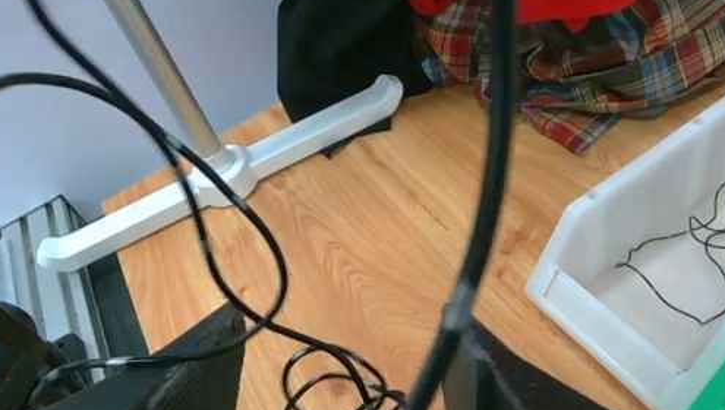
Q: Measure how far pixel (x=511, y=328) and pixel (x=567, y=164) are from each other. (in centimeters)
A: about 15.8 centimeters
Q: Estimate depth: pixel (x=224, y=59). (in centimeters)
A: about 67.7 centimeters
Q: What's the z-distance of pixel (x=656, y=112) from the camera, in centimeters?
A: about 51.2 centimeters
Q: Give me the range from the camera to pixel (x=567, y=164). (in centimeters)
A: about 50.9 centimeters
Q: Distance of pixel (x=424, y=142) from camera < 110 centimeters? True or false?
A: true
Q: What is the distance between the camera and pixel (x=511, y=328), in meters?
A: about 0.423 meters
